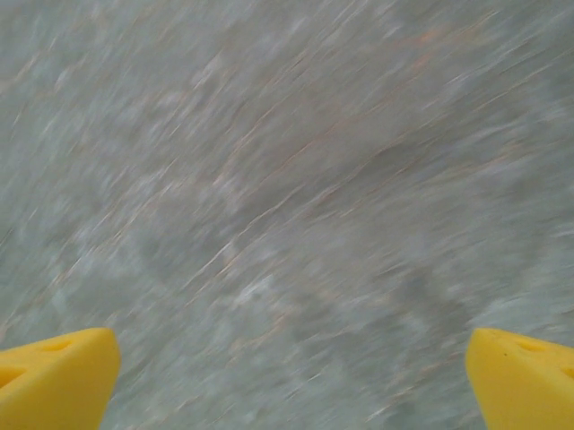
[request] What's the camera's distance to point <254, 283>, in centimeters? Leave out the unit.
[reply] 20.8
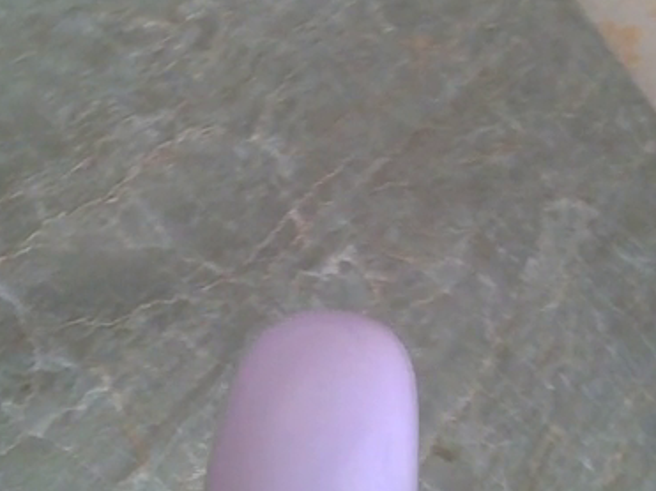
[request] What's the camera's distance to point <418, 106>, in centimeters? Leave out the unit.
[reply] 41.9
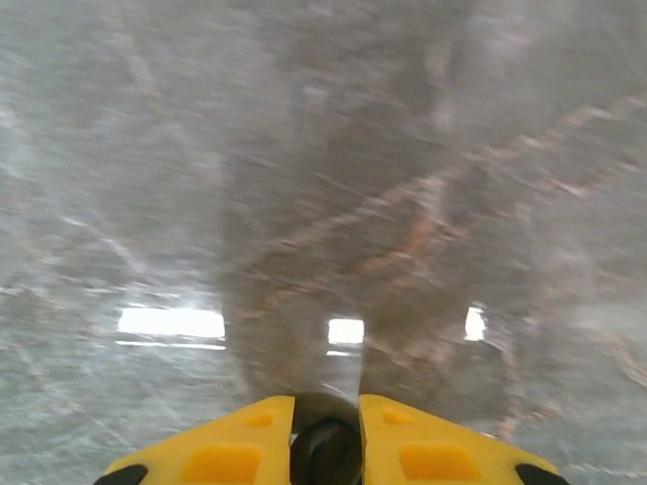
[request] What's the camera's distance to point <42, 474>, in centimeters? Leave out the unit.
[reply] 10.8
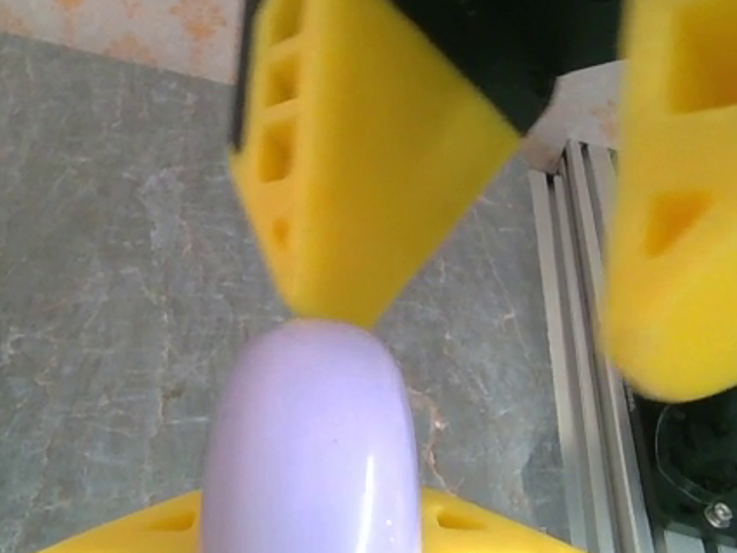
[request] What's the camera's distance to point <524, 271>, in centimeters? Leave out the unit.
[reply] 53.5
